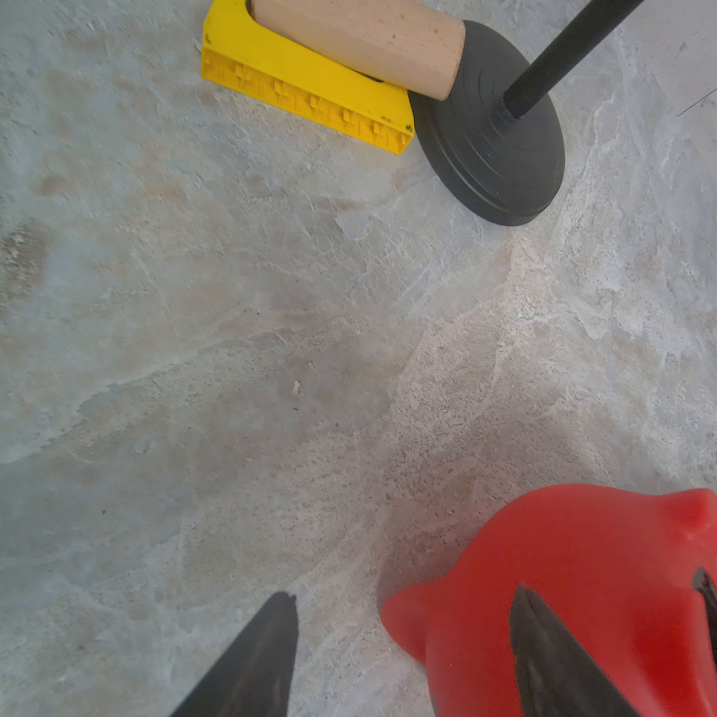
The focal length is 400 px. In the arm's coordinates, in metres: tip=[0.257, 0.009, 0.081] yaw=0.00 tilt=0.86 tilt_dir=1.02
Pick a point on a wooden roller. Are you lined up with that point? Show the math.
Wooden roller: pixel (365, 41)
Spot straight below the gripper: (312, 556)
Error right in the image ≈ 0.002 m
Error up in the image ≈ 0.198 m
Image right, in the arm's axes = (cos(yaw), sin(yaw)) = (cos(0.00), sin(0.00)) = (1.000, 0.000)
Image up, in the arm's axes = (-sin(yaw), cos(yaw)) = (0.000, 1.000)
Move = error right × image right + error up × image up = 0.002 × (1.000, 0.000) + 0.198 × (0.000, 1.000) = (0.002, 0.198) m
New position = tip + move = (0.257, 0.009) + (0.002, 0.198) = (0.259, 0.207) m
Distance to move = √(0.002² + 0.198²) = 0.198 m
Lined up (within 0.02 m)? 0.198 ≥ 0.02, so no
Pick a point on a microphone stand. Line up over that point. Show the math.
Microphone stand: pixel (497, 156)
Spot straight below the gripper: (312, 556)
Error right in the image ≈ 0.089 m
Error up in the image ≈ 0.190 m
Image right, in the arm's axes = (cos(yaw), sin(yaw)) = (cos(0.00), sin(0.00)) = (1.000, 0.000)
Image up, in the arm's axes = (-sin(yaw), cos(yaw)) = (0.000, 1.000)
Move = error right × image right + error up × image up = 0.089 × (1.000, 0.000) + 0.190 × (0.000, 1.000) = (0.089, 0.190) m
New position = tip + move = (0.257, 0.009) + (0.089, 0.190) = (0.346, 0.199) m
Distance to move = √(0.089² + 0.190²) = 0.210 m
Lined up to begin with (within 0.02 m)? 0.210 ≥ 0.02, so no
